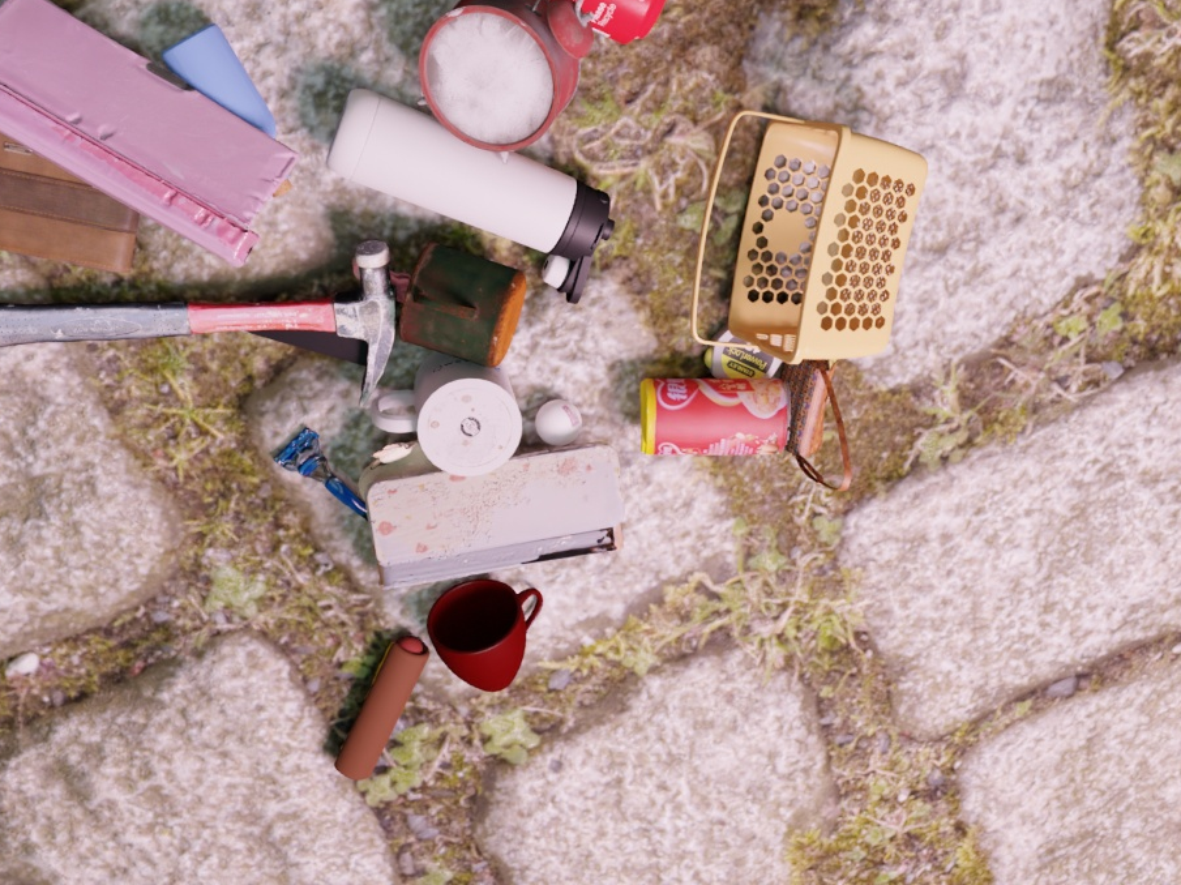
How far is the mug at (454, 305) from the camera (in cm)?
94.3
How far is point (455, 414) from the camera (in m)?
0.948
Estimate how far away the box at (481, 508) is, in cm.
103.6
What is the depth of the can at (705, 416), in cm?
103.4
